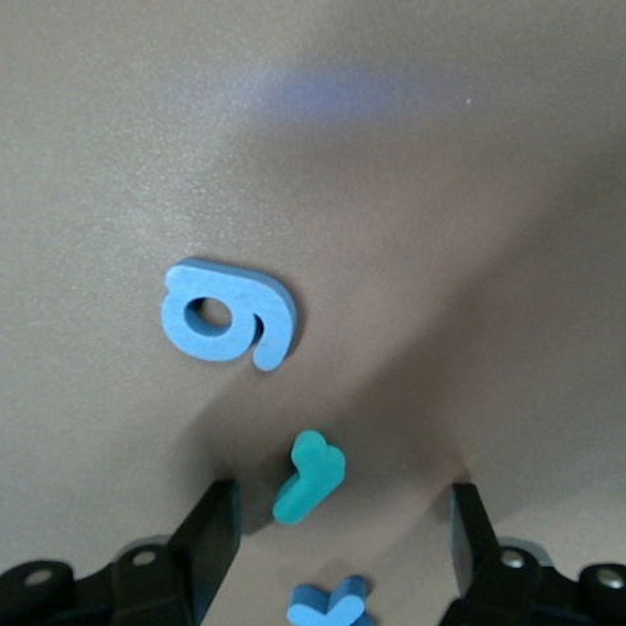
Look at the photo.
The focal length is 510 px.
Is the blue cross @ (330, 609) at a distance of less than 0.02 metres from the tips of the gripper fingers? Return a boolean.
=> false
